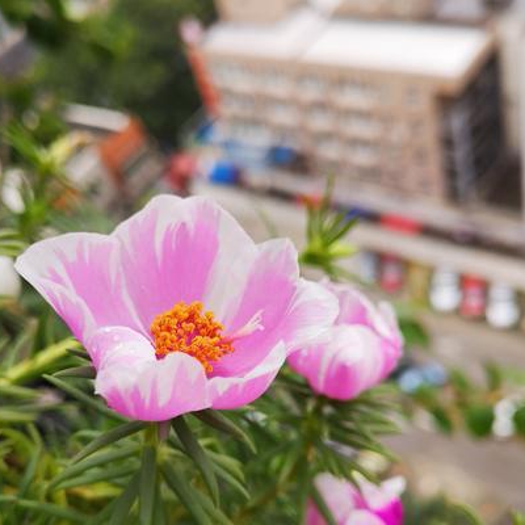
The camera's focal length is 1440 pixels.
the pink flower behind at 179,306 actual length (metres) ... 0.05
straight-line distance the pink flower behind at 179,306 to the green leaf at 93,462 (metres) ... 0.03
